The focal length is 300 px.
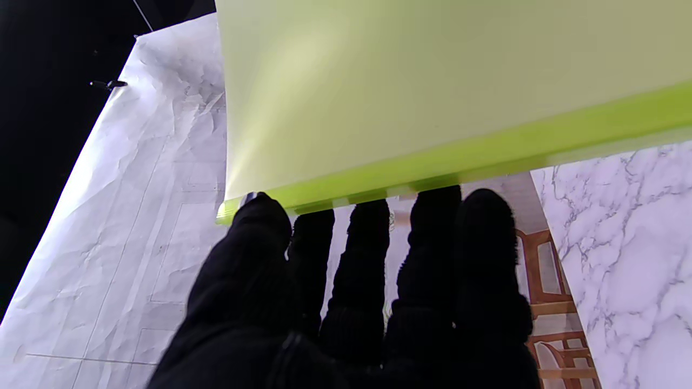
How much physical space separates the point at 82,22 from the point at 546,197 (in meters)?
3.559

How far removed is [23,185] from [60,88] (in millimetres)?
829

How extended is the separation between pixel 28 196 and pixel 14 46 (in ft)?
3.548

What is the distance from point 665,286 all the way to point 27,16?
3.510 m

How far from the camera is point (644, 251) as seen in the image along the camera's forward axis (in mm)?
281

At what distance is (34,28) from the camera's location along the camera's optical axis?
2.142 m

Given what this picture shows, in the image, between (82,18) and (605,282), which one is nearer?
(605,282)

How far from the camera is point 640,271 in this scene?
0.287m

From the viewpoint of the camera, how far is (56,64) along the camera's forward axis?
2.249 metres

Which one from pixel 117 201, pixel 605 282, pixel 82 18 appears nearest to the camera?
pixel 605 282

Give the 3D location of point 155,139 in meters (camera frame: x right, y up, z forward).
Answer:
(-0.480, 0.177, 0.768)

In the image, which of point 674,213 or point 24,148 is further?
point 24,148

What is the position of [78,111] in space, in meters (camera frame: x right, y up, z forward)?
(-2.103, 0.767, 2.348)

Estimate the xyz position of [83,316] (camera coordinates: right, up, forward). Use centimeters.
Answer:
(-51.1, -21.8, 58.1)

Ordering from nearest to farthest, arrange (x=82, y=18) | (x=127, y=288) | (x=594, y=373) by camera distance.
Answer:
(x=594, y=373) < (x=127, y=288) < (x=82, y=18)

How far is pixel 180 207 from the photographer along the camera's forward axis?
2.175ft

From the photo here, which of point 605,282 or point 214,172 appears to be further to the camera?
point 214,172

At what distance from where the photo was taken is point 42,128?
2114 millimetres

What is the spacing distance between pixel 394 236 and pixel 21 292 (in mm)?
813

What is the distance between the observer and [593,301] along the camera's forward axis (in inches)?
13.90

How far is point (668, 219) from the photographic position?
0.843 feet

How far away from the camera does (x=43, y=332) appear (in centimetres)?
57.9

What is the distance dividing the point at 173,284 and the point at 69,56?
2.890 metres
